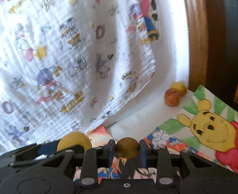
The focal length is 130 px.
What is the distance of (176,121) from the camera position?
15.61 inches

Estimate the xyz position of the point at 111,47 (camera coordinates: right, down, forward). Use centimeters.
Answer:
(-1.9, -13.2, 33.7)

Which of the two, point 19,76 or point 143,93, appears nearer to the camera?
point 19,76

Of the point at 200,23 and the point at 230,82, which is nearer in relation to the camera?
the point at 200,23

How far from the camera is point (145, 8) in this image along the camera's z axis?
0.34 metres

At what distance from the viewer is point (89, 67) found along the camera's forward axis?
0.31 metres

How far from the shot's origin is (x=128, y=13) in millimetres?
304

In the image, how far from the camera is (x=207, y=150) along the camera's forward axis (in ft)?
0.88

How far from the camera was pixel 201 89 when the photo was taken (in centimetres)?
43.1

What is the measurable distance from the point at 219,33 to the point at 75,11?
51.1 cm

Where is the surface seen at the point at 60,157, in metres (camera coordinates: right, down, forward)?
(-0.040, 0.039, 0.076)

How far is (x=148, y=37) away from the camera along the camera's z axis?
35.8 cm

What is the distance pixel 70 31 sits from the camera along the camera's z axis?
0.25 m

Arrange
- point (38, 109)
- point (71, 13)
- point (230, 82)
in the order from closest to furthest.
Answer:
point (71, 13) → point (38, 109) → point (230, 82)

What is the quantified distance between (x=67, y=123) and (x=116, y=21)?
0.968 ft

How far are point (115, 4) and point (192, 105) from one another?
40.8 cm

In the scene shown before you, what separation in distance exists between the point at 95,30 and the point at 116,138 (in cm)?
31.3

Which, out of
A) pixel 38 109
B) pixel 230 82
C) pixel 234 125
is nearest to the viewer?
pixel 38 109

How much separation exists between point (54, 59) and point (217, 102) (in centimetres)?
52.2

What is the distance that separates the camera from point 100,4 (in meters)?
0.27

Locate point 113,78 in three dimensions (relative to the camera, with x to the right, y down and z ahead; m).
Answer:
(-0.014, -0.053, 0.369)

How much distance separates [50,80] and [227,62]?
2.276 ft

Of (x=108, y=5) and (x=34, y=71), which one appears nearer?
(x=34, y=71)
